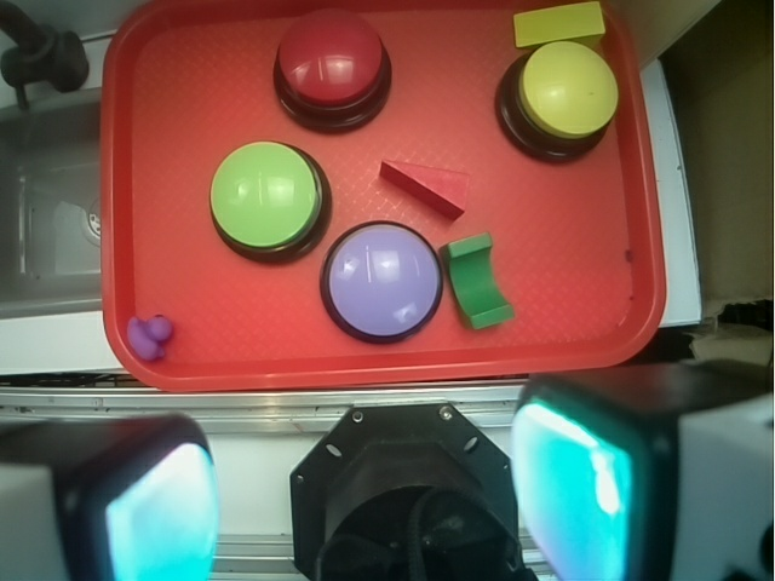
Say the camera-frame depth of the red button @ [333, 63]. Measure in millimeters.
270

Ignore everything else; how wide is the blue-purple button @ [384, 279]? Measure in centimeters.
8

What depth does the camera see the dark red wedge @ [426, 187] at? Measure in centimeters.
27

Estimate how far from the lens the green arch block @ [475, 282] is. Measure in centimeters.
28

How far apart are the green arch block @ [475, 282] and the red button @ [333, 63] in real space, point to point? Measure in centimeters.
18

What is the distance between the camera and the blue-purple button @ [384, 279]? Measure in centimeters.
26

